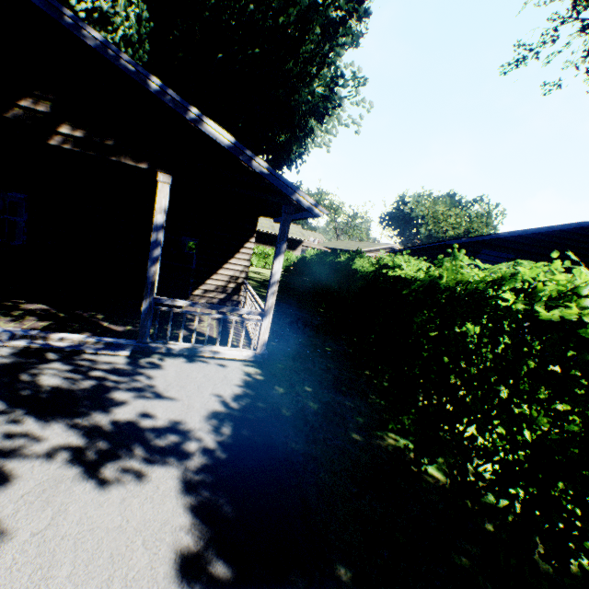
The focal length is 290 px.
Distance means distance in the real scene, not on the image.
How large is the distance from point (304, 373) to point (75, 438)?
4339mm

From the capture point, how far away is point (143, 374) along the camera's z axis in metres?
5.29

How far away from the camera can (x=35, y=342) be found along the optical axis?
212 inches

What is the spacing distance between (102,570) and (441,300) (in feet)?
14.8

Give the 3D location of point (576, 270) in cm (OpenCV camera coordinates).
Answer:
(230, -20, 240)

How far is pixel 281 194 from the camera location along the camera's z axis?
626 cm

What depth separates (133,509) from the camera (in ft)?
9.21

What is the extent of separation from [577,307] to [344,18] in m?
14.5

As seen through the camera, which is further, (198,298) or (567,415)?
(198,298)

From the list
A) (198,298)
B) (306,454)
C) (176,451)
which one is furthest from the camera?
(198,298)

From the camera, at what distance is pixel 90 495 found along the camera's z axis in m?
2.86

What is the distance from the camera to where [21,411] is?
12.3ft

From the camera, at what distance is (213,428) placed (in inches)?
166

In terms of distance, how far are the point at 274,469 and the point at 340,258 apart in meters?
9.73

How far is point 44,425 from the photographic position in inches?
142

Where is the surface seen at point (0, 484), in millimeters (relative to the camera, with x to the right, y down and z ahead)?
(-2775, 1794, 2779)

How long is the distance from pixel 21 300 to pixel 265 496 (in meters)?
7.94

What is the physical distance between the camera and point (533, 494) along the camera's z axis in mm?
2271

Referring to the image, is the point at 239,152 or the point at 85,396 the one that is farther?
the point at 239,152

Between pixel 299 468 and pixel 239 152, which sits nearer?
pixel 299 468

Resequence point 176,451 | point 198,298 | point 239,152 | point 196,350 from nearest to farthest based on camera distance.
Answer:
point 176,451 → point 239,152 → point 196,350 → point 198,298

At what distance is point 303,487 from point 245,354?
351 cm

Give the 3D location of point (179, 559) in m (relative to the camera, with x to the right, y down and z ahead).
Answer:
(-0.97, 2.22, 2.47)
